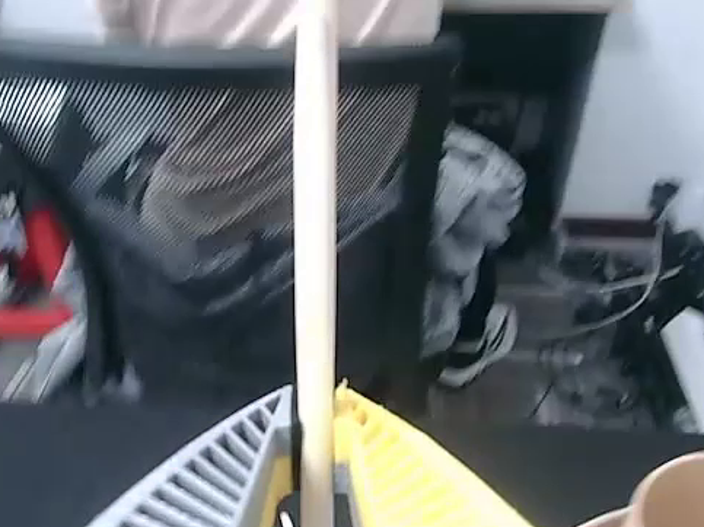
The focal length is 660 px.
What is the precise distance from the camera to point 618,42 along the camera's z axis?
145.0 cm

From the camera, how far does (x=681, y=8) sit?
137.4cm

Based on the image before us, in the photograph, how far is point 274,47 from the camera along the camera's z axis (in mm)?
506

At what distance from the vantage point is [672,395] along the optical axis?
1.472m

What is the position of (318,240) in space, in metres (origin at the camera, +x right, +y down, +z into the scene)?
(-0.006, -0.004, 0.123)

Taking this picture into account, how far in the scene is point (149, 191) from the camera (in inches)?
25.29

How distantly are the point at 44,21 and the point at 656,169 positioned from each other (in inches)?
62.72

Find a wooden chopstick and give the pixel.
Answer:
[317, 162]

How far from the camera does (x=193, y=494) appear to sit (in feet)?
0.314

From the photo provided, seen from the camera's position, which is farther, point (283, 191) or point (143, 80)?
point (283, 191)

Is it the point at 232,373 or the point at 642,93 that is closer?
the point at 232,373

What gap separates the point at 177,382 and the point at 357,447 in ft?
2.528

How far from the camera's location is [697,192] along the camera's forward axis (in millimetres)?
1519

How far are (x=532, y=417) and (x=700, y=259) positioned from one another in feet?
1.662

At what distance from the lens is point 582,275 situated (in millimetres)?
1734

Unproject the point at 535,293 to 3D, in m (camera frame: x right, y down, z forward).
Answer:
(0.513, 0.084, 1.863)

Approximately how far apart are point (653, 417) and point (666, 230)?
0.434 metres

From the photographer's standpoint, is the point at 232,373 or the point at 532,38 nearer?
the point at 232,373
